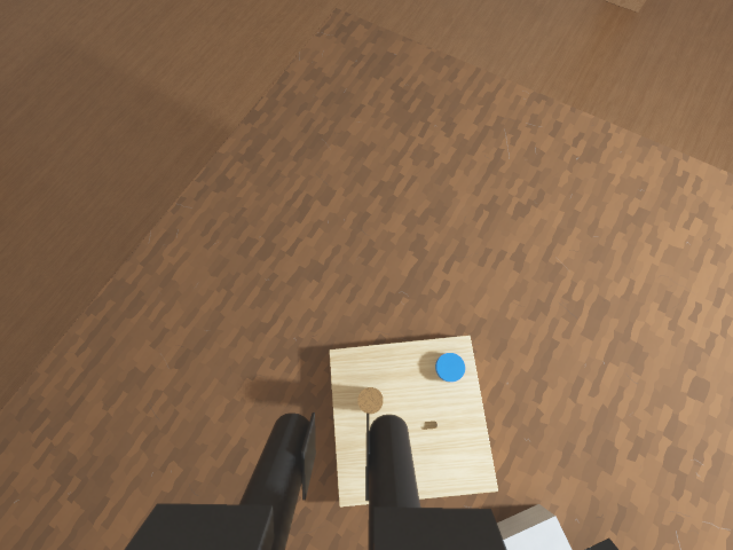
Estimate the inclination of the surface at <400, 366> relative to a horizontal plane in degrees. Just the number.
0

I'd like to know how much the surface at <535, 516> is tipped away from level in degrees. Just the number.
90

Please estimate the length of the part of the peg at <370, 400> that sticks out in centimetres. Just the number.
5.1

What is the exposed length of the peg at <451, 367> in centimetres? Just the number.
1.2

